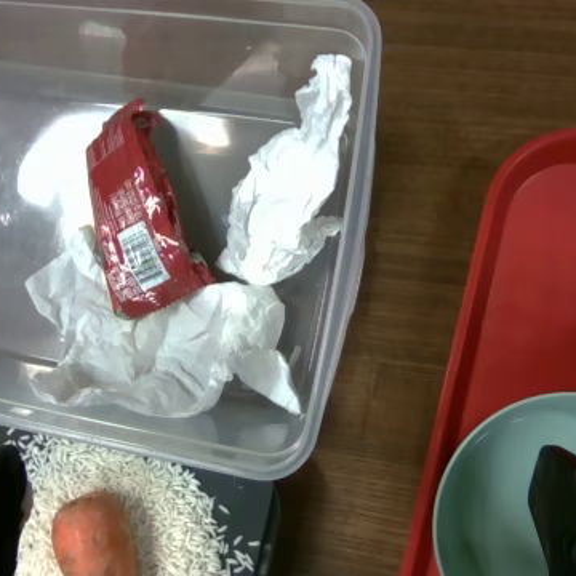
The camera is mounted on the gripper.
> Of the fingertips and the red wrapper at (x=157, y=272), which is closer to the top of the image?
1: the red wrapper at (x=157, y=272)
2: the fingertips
1: the red wrapper at (x=157, y=272)
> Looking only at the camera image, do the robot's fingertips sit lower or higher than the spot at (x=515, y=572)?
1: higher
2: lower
1: higher
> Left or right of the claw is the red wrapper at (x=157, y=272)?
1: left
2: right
1: left
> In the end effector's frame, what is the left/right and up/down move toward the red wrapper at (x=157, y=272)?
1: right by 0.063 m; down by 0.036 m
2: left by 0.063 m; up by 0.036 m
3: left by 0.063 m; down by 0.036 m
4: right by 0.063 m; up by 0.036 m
3: left by 0.063 m; down by 0.036 m
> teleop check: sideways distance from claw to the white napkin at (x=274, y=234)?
left by 0.004 m
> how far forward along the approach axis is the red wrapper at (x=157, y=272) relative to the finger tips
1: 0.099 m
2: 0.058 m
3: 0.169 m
3: 0.169 m
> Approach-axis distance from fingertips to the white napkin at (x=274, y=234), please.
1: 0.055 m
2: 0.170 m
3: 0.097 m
2: 0.170 m
